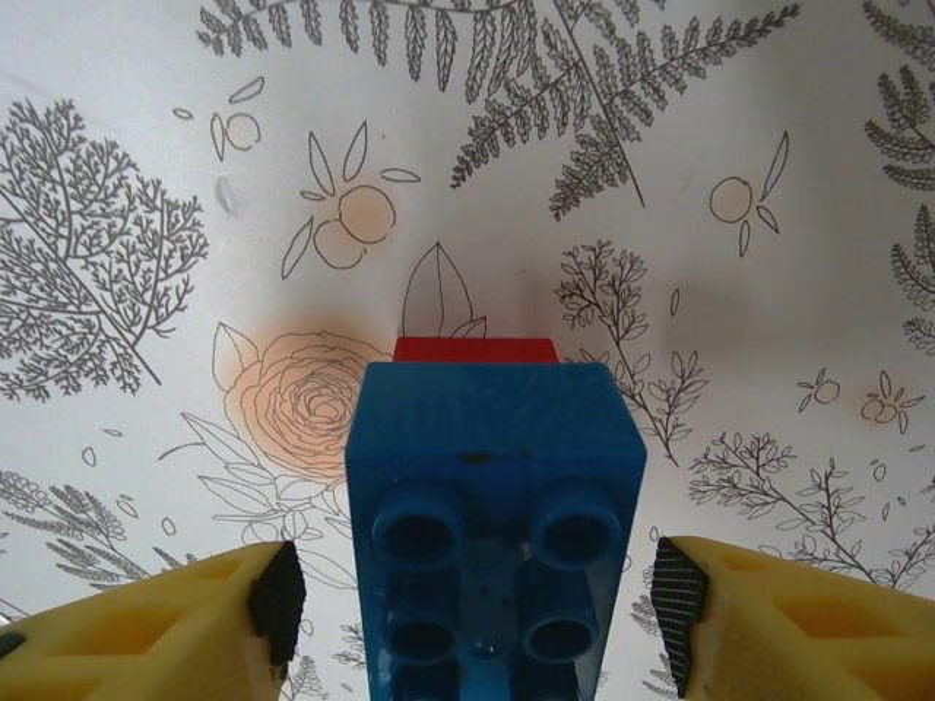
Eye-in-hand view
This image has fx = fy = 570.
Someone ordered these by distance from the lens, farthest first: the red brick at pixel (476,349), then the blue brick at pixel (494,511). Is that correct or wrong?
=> correct
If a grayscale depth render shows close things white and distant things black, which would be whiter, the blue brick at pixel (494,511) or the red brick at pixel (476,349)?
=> the blue brick
